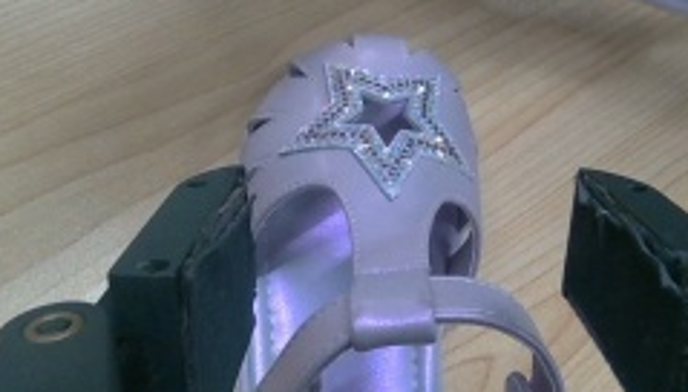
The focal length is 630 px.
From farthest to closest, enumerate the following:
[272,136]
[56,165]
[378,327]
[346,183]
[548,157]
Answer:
[548,157]
[56,165]
[272,136]
[346,183]
[378,327]

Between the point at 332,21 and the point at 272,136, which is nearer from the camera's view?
the point at 272,136

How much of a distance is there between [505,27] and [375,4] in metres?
0.052

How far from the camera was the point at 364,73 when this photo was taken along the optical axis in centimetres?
17.0

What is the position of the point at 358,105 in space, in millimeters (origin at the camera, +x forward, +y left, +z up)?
(161, -4, 23)

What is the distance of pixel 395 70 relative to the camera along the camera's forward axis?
0.173 m

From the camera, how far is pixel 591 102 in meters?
0.235

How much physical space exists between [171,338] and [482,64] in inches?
7.30

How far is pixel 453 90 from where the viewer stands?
0.181 metres

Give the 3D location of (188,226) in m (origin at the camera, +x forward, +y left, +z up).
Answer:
(0.089, 0.022, -0.004)

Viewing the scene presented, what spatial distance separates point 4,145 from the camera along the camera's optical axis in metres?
0.192

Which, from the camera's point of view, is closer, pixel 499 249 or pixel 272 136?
pixel 272 136

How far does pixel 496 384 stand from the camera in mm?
180

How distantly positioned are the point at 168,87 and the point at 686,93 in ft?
0.649

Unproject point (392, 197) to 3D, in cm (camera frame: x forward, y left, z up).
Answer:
(14.1, -1.1, 0.0)

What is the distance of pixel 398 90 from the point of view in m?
0.167

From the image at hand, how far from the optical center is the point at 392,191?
0.468 feet

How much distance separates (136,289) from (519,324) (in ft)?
0.225

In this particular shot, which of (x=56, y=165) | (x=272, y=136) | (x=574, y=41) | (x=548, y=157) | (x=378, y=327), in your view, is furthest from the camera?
(x=574, y=41)

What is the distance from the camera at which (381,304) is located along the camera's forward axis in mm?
109

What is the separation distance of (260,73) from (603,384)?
0.493ft

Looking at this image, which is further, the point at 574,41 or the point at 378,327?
the point at 574,41

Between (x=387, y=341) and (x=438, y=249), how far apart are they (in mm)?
53
